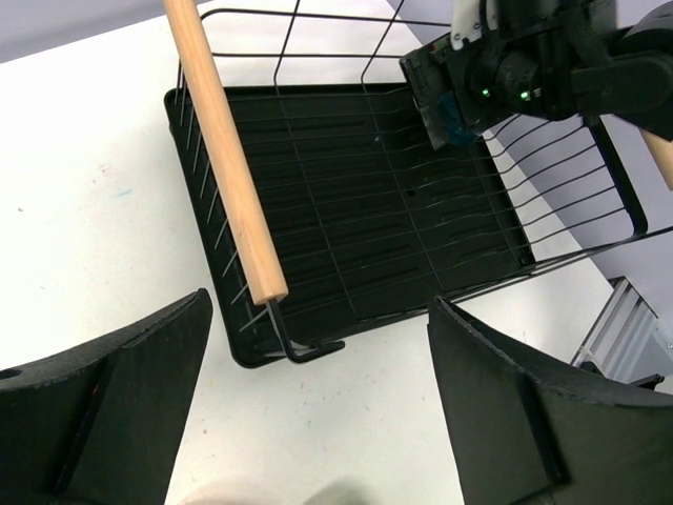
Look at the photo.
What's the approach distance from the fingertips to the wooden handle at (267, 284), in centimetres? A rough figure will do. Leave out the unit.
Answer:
4
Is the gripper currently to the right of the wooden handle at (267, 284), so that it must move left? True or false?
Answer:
true
